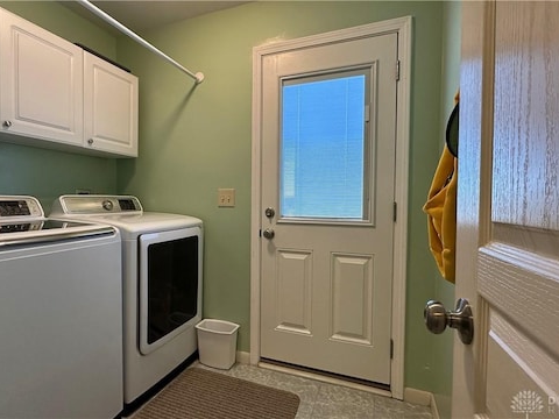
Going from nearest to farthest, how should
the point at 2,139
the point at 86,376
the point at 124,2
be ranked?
the point at 86,376 < the point at 2,139 < the point at 124,2

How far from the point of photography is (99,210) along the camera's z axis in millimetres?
2049

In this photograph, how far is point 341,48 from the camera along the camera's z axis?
184 cm

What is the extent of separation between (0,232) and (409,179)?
75.7 inches

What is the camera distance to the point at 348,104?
1853 millimetres

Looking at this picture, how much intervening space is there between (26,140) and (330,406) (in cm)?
226

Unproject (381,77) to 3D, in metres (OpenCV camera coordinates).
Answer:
(0.56, -0.74, 1.77)

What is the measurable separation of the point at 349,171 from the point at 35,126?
5.74 ft

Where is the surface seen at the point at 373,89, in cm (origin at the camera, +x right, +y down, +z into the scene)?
(52, -68, 179)

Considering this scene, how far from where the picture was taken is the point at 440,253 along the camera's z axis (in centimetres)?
97

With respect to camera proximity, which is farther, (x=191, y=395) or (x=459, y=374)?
(x=191, y=395)

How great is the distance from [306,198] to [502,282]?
1494 mm

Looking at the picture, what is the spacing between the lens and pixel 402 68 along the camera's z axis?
5.64 ft

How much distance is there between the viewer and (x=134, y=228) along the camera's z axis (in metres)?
1.53

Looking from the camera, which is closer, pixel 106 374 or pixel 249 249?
pixel 106 374

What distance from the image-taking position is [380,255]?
5.93ft

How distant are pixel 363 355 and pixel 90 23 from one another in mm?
2901

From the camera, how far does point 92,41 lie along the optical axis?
217 cm

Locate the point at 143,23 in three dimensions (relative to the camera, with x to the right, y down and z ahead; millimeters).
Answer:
(-1004, -1369, 2200)

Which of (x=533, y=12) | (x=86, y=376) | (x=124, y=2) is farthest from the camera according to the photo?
(x=124, y=2)

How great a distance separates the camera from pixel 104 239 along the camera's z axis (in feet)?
4.57

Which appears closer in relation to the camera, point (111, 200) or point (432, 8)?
point (432, 8)

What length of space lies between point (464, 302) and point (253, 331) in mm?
1650
